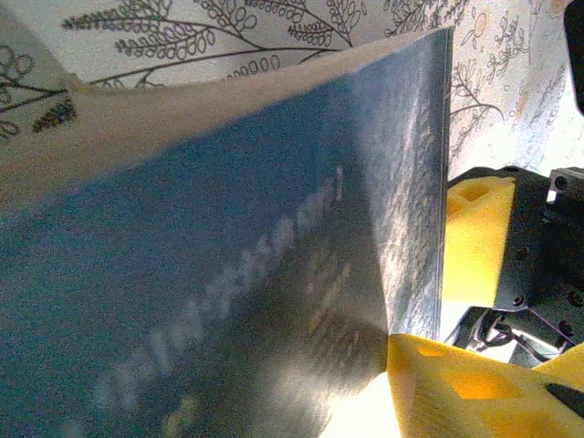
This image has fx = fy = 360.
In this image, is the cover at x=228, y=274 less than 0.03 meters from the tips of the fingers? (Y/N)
N

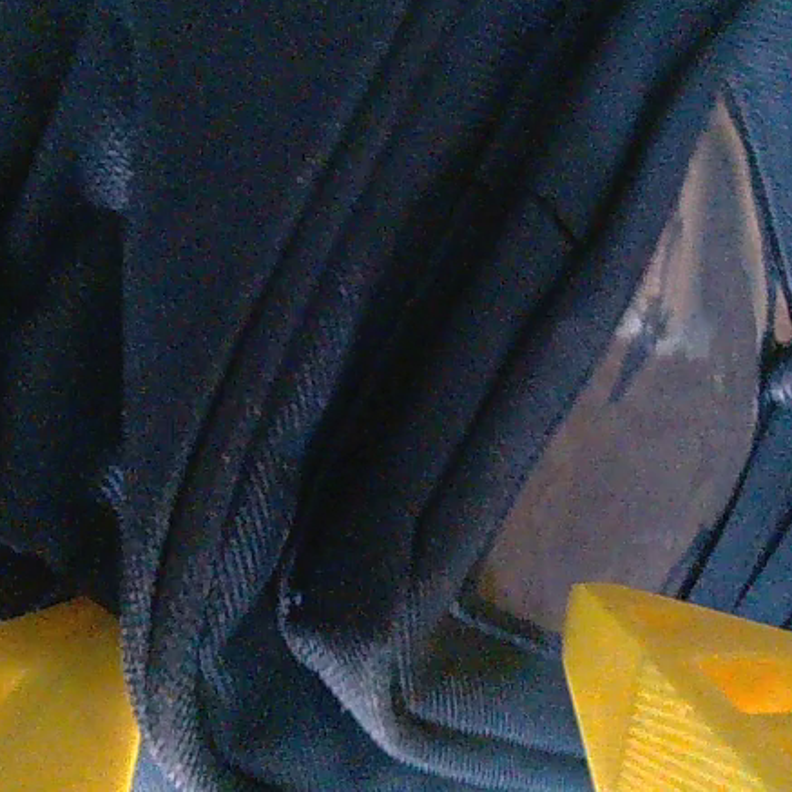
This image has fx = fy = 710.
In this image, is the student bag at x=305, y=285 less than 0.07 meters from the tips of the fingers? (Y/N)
Y

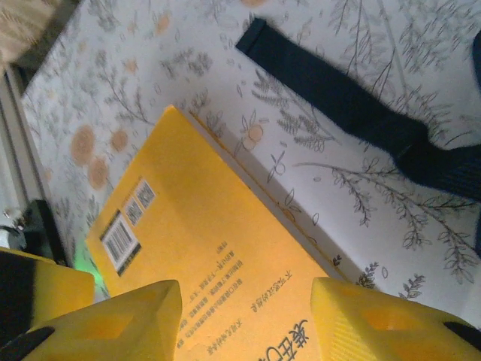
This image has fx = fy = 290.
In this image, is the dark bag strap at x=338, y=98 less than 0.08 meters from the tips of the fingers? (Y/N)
N

